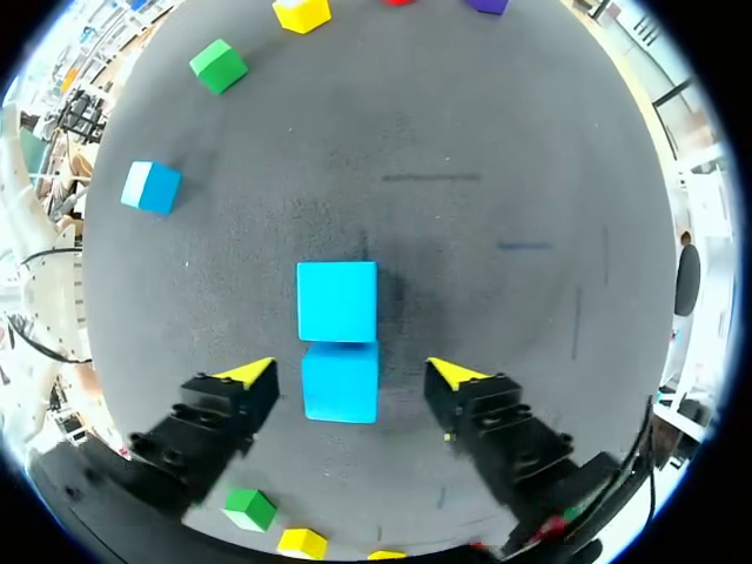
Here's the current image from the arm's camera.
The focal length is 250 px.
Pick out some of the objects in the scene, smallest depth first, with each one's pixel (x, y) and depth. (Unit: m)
- blue cube: [340, 382]; 0.087 m
- blue cube: [336, 301]; 0.088 m

